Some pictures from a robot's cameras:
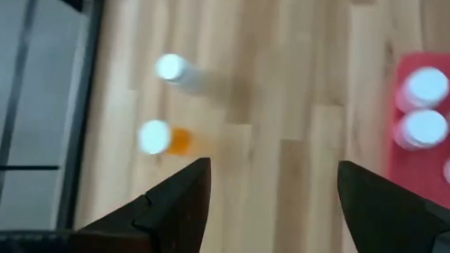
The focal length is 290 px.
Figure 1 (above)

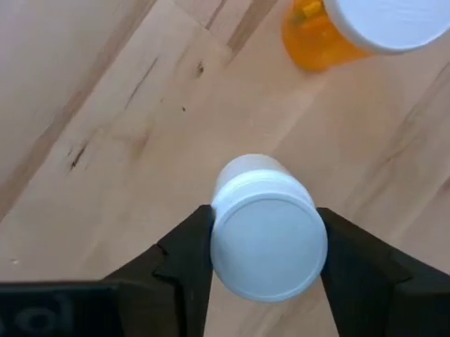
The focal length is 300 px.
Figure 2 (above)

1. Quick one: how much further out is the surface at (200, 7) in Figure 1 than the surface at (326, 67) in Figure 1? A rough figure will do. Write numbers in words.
three inches
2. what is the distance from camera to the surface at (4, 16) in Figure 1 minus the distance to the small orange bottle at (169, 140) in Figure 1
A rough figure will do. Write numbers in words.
fifty-eight inches
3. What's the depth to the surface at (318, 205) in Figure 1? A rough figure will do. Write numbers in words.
fifteen inches
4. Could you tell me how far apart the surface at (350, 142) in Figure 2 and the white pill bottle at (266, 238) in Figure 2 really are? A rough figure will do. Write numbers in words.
four inches
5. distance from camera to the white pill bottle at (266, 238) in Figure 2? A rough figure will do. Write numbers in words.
three inches
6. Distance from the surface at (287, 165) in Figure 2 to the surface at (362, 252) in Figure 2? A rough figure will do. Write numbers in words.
three inches
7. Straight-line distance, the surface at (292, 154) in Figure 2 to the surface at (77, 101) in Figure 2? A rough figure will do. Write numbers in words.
four inches
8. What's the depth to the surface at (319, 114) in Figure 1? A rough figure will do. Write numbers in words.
fifteen inches
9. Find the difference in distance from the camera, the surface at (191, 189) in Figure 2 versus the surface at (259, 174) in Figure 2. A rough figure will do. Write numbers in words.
two inches
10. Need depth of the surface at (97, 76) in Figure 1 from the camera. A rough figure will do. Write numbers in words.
twenty inches
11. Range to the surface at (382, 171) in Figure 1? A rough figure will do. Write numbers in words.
fourteen inches
